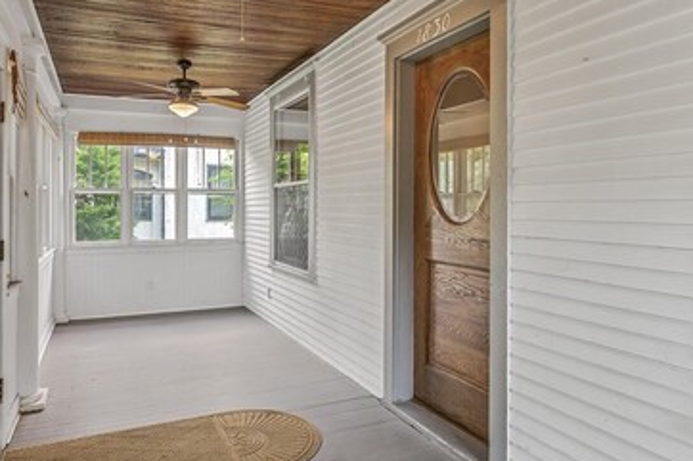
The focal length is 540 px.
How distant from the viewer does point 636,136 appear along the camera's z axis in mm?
1968

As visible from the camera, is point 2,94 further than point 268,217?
No

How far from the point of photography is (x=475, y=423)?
3085 mm

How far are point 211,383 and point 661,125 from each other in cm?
341

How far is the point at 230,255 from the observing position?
7022 mm

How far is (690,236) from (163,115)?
6005 millimetres

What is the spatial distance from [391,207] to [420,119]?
60cm

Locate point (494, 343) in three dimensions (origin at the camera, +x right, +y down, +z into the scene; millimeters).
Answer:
(706, 538, 2634)

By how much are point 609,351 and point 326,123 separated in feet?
10.3

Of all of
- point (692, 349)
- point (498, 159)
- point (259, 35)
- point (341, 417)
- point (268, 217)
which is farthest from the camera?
point (268, 217)

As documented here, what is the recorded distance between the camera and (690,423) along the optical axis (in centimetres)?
181

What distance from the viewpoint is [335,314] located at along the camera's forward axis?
4505mm

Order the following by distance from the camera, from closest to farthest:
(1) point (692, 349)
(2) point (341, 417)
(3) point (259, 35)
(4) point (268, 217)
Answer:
(1) point (692, 349), (2) point (341, 417), (3) point (259, 35), (4) point (268, 217)

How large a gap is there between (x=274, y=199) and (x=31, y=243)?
2772 millimetres

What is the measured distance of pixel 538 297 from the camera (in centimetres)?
241

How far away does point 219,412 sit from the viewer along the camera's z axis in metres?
3.52

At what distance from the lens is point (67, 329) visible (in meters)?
5.85

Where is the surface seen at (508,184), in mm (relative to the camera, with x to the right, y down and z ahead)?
(754, -218, 2560)

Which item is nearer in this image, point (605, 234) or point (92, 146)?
point (605, 234)

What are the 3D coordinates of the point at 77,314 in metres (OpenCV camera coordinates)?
(-3.14, 0.98, 6.25)

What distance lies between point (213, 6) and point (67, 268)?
4.01 m

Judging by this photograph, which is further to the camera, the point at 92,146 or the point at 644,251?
the point at 92,146

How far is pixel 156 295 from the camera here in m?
6.62
